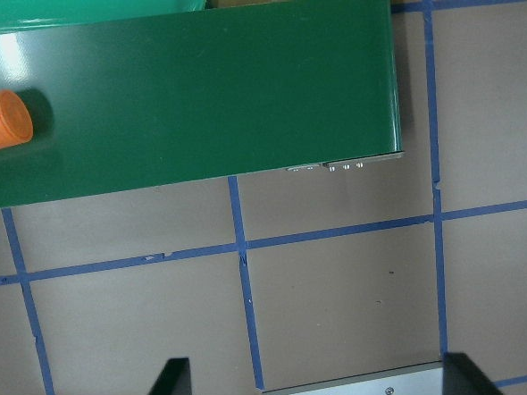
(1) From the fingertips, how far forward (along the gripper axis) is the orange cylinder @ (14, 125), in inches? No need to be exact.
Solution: The forward distance from the fingertips along the approach axis to the orange cylinder @ (14, 125) is 8 in.
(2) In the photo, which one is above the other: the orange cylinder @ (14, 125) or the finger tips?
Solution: In the photo, the orange cylinder @ (14, 125) is above the finger tips.
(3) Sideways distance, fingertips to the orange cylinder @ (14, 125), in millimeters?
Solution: The horizontal offset in the image from the tool tip to the orange cylinder @ (14, 125) is 238 mm to the left.
